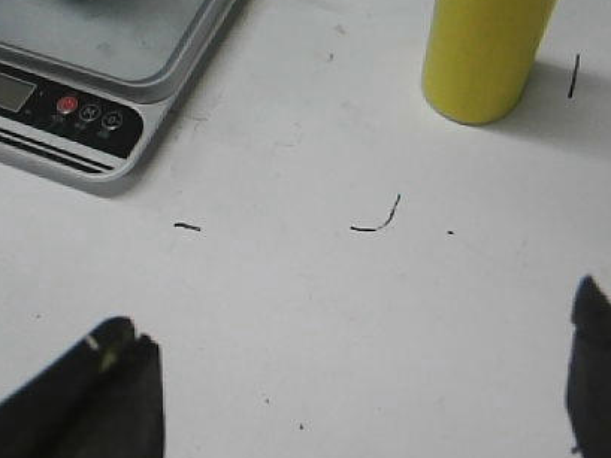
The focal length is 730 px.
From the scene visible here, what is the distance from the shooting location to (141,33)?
0.43 metres

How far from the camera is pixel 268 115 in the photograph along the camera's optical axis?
0.45 meters

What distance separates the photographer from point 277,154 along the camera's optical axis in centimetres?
43.9

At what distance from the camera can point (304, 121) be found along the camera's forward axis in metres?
0.45

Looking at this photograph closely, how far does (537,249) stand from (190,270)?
0.19 metres

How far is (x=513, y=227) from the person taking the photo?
1.366 ft

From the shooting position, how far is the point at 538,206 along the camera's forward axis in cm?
42.2

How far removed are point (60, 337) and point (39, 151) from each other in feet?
0.34

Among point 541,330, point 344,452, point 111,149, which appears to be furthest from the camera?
point 111,149

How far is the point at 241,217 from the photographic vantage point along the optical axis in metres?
0.42

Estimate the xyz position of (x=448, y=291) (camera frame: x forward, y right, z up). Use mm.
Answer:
(400, 78, -34)

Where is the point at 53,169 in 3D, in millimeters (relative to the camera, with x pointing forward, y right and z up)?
(424, -142, 34)

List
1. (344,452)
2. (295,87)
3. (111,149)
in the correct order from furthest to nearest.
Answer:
(295,87) → (111,149) → (344,452)

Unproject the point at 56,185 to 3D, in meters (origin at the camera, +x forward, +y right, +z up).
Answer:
(0.431, -0.142, 0.025)

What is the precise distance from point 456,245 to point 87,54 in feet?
0.78

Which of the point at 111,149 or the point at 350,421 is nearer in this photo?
the point at 350,421

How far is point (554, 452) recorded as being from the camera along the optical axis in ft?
1.19

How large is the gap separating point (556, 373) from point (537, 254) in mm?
66

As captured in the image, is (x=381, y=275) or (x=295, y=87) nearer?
(x=381, y=275)

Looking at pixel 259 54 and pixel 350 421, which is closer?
pixel 350 421

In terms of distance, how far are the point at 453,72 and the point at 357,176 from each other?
0.08 meters

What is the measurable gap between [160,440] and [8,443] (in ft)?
0.14

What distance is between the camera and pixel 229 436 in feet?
1.21
